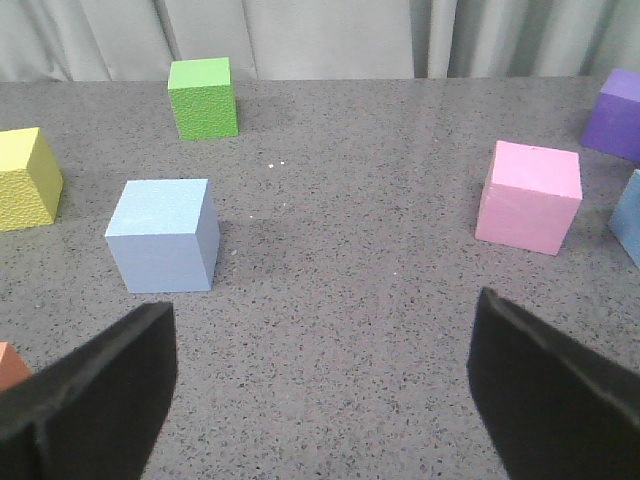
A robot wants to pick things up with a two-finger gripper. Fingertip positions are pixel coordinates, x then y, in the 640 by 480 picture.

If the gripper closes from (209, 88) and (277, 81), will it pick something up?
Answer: No

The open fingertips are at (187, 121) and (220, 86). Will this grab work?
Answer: No

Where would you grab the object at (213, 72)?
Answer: [[165, 102], [243, 95]]

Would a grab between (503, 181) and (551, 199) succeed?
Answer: No

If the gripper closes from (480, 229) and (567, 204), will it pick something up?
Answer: No

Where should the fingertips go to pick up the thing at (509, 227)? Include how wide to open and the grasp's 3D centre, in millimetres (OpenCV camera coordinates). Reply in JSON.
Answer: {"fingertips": [[472, 187], [582, 208]], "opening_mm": 84, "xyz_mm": [166, -16, 398]}

